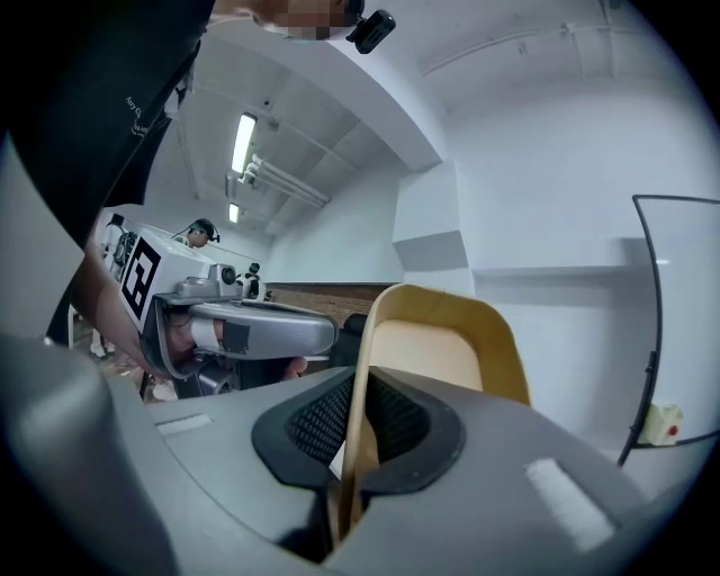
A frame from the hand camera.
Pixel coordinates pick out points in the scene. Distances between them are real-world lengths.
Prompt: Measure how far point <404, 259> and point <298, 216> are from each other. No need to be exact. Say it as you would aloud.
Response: Eleven feet

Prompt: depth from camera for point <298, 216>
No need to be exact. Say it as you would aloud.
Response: Twelve feet

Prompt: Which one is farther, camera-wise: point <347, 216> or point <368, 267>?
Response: Point <347, 216>

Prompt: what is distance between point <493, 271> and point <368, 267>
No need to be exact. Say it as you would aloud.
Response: Three feet

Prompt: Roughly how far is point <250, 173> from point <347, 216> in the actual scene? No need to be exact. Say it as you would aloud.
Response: Five feet

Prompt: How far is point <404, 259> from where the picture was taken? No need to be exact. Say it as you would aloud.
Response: Three feet

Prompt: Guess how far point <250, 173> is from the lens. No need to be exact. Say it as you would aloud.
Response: Six feet

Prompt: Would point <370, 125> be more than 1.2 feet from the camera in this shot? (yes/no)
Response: Yes

